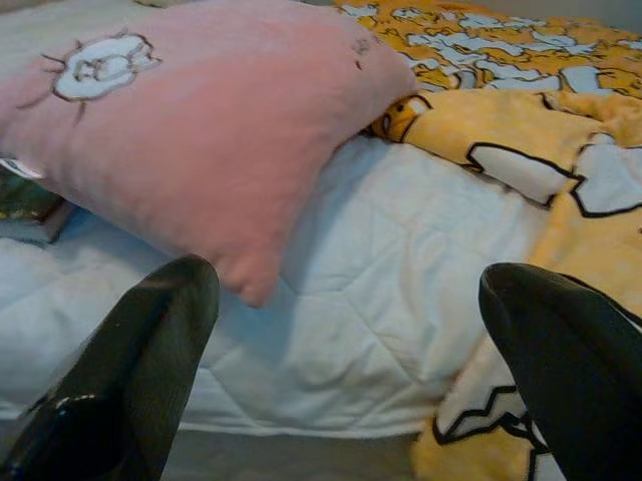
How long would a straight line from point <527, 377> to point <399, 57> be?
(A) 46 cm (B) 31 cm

(A) 46 cm

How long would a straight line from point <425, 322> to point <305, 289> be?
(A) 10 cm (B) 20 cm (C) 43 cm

(A) 10 cm

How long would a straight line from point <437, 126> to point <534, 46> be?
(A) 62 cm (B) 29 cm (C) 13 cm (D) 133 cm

(A) 62 cm

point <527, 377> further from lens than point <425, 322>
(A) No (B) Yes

(A) No

